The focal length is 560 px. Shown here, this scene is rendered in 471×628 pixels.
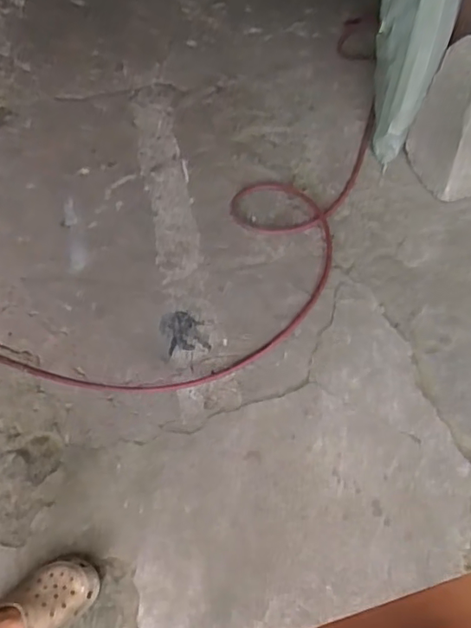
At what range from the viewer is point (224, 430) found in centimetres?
108.1

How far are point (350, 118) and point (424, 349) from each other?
71.4cm

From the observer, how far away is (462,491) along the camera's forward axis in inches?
39.02

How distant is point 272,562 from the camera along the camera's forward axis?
0.959 meters

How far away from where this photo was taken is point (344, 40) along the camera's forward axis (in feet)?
5.710

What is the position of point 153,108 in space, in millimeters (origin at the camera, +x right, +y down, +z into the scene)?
(-231, -580, 1665)

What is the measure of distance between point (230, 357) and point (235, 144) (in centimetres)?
65.5

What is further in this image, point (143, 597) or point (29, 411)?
point (29, 411)

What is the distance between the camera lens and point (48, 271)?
1.367 metres

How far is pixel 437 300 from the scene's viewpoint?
120.9cm

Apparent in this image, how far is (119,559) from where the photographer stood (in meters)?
0.972

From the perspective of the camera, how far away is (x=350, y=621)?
48.2cm

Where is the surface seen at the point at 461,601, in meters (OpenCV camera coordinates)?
(0.202, 0.258, 0.476)

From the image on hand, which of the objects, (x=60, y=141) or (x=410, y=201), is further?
(x=60, y=141)

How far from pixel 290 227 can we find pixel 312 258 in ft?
0.392

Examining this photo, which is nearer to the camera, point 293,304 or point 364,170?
point 293,304

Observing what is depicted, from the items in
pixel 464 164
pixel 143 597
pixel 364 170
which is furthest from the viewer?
pixel 364 170

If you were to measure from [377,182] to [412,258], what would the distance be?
0.280m

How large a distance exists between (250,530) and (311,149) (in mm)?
961

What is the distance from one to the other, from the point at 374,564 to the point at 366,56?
4.554 ft

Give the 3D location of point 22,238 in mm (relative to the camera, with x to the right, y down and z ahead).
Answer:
(-530, -185, 1435)

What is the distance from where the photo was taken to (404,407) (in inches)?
42.34

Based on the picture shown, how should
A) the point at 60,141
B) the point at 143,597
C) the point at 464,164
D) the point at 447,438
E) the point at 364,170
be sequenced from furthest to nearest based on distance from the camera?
the point at 60,141
the point at 364,170
the point at 464,164
the point at 447,438
the point at 143,597
